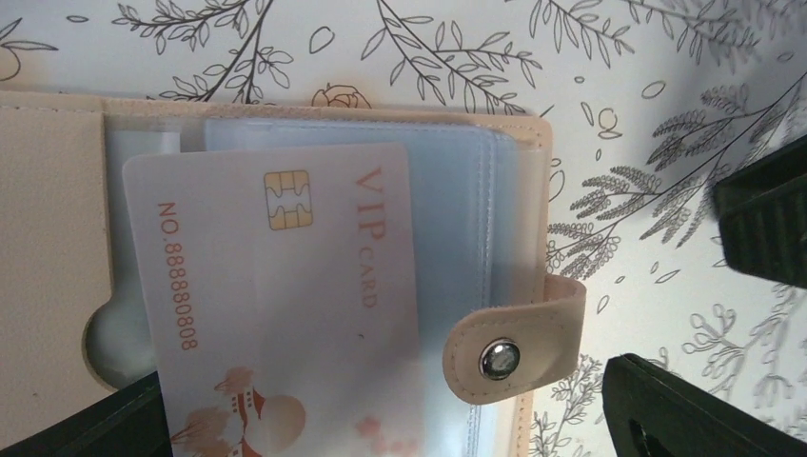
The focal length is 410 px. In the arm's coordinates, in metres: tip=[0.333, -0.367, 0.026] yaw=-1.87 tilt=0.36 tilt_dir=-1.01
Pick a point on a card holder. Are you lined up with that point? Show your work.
Card holder: pixel (51, 228)
Where the gripper would land: (412, 375)
Error right in the picture ≈ -0.071 m
Error up in the picture ≈ 0.037 m
Picture right, in the arm's axes = (cos(yaw), sin(yaw)) = (cos(-1.87), sin(-1.87)) = (-0.295, -0.956)
Picture up, in the arm's axes = (-sin(yaw), cos(yaw)) = (0.956, -0.295)
Move = error right × picture right + error up × picture up = -0.071 × (-0.295, -0.956) + 0.037 × (0.956, -0.295) = (0.056, 0.057) m
Goal = tip + move = (0.333, -0.367) + (0.056, 0.057) = (0.389, -0.310) m
Length of the move = √(0.056² + 0.057²) = 0.080 m
Lined up (within 0.02 m)? 0.080 ≥ 0.02, so no
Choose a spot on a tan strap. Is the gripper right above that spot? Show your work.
Tan strap: pixel (519, 338)
Where the gripper would land: (412, 375)
Error right in the picture ≈ 0.022 m
Error up in the picture ≈ 0.010 m
Picture right, in the arm's axes = (cos(yaw), sin(yaw)) = (cos(-1.87), sin(-1.87)) = (-0.295, -0.956)
Picture up, in the arm's axes = (-sin(yaw), cos(yaw)) = (0.956, -0.295)
Move = error right × picture right + error up × picture up = 0.022 × (-0.295, -0.956) + 0.010 × (0.956, -0.295) = (0.003, -0.024) m
Goal = tip + move = (0.333, -0.367) + (0.003, -0.024) = (0.336, -0.391) m
Length of the move = √(0.003² + (-0.024)²) = 0.024 m
Lined up (within 0.02 m)? 0.024 ≥ 0.02, so no
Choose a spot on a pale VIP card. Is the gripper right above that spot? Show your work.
Pale VIP card: pixel (285, 286)
Where the gripper would land: (412, 375)
Error right in the picture ≈ -0.027 m
Error up in the picture ≈ 0.025 m
Picture right, in the arm's axes = (cos(yaw), sin(yaw)) = (cos(-1.87), sin(-1.87)) = (-0.295, -0.956)
Picture up, in the arm's axes = (-sin(yaw), cos(yaw)) = (0.956, -0.295)
Move = error right × picture right + error up × picture up = -0.027 × (-0.295, -0.956) + 0.025 × (0.956, -0.295) = (0.032, 0.018) m
Goal = tip + move = (0.333, -0.367) + (0.032, 0.018) = (0.365, -0.349) m
Length of the move = √(0.032² + 0.018²) = 0.037 m
Lined up (within 0.02 m)? 0.037 ≥ 0.02, so no
